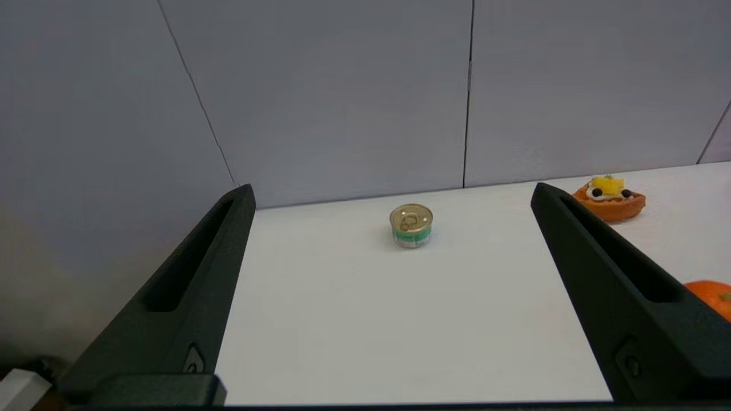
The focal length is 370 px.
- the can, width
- Somewhere near 58 millimeters.
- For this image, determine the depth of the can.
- Approximately 563 millimeters.
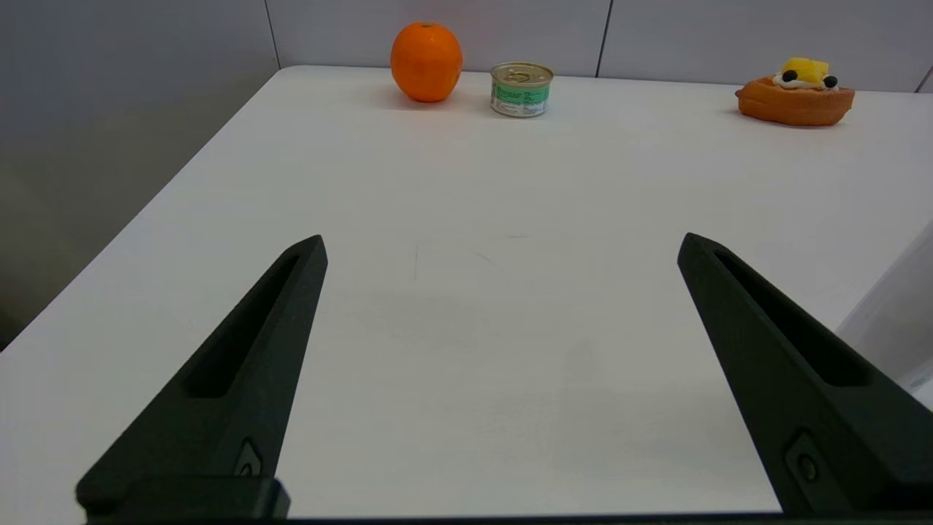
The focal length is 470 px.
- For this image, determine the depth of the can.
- Approximately 478 millimeters.
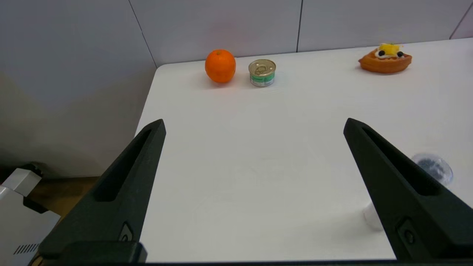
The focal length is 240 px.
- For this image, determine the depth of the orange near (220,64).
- Approximately 551 millimeters.
